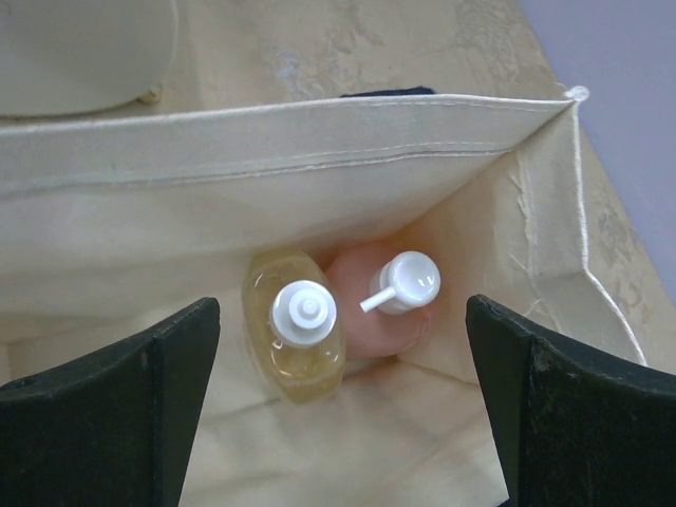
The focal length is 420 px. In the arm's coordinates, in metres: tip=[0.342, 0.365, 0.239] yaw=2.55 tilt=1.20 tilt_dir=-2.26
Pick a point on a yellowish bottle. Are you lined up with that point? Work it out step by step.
Yellowish bottle: pixel (297, 342)
Spot straight below the gripper: (321, 318)
Gap right in the image: about -0.010 m
Gap up in the image: about -0.010 m
Image right, in the arm's axes = (cos(yaw), sin(yaw)) = (cos(2.55), sin(2.55)) = (-0.830, 0.558)
Image up, in the arm's axes = (-sin(yaw), cos(yaw)) = (-0.558, -0.830)
Move = gap right * image right + gap up * image up = -0.010 * (-0.830, 0.558) + (-0.010) * (-0.558, -0.830) = (0.014, 0.003) m
Target = tip + move = (0.342, 0.365) + (0.014, 0.003) = (0.356, 0.368) m
Length of the move = sqrt(0.014^2 + 0.003^2) = 0.014 m
Lined up (within 0.02 m)? 0.014 < 0.02, so yes
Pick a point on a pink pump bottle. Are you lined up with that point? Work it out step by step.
Pink pump bottle: pixel (386, 287)
Spot straight below the gripper: (321, 318)
Gap right in the image: about 0.041 m
Gap up in the image: about 0.023 m
Image right, in the arm's axes = (cos(yaw), sin(yaw)) = (cos(2.55), sin(2.55)) = (-0.830, 0.558)
Image up, in the arm's axes = (-sin(yaw), cos(yaw)) = (-0.558, -0.830)
Move = gap right * image right + gap up * image up = 0.041 * (-0.830, 0.558) + 0.023 * (-0.558, -0.830) = (-0.047, 0.004) m
Target = tip + move = (0.342, 0.365) + (-0.047, 0.004) = (0.295, 0.369) m
Length of the move = sqrt((-0.047)^2 + 0.004^2) = 0.047 m
Lined up (within 0.02 m)? 0.047 >= 0.02, so no
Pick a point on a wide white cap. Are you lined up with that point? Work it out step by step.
Wide white cap: pixel (303, 314)
Spot straight below the gripper: (321, 318)
Gap right in the image: about -0.008 m
Gap up in the image: about 0.002 m
Image right, in the arm's axes = (cos(yaw), sin(yaw)) = (cos(2.55), sin(2.55)) = (-0.830, 0.558)
Image up, in the arm's axes = (-sin(yaw), cos(yaw)) = (-0.558, -0.830)
Move = gap right * image right + gap up * image up = -0.008 * (-0.830, 0.558) + 0.002 * (-0.558, -0.830) = (0.006, -0.006) m
Target = tip + move = (0.342, 0.365) + (0.006, -0.006) = (0.348, 0.359) m
Length of the move = sqrt(0.006^2 + (-0.006)^2) = 0.008 m
Lined up (within 0.02 m)? 0.008 < 0.02, so yes
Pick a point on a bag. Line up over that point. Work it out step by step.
Bag: pixel (134, 217)
Spot straight below the gripper: (321, 318)
Gap right in the image: about -0.081 m
Gap up in the image: about 0.037 m
Image right, in the arm's axes = (cos(yaw), sin(yaw)) = (cos(2.55), sin(2.55)) = (-0.830, 0.558)
Image up, in the arm's axes = (-sin(yaw), cos(yaw)) = (-0.558, -0.830)
Move = gap right * image right + gap up * image up = -0.081 * (-0.830, 0.558) + 0.037 * (-0.558, -0.830) = (0.047, -0.076) m
Target = tip + move = (0.342, 0.365) + (0.047, -0.076) = (0.389, 0.289) m
Length of the move = sqrt(0.047^2 + (-0.076)^2) = 0.089 m
Lined up already (within 0.02 m)? 0.089 >= 0.02, so no
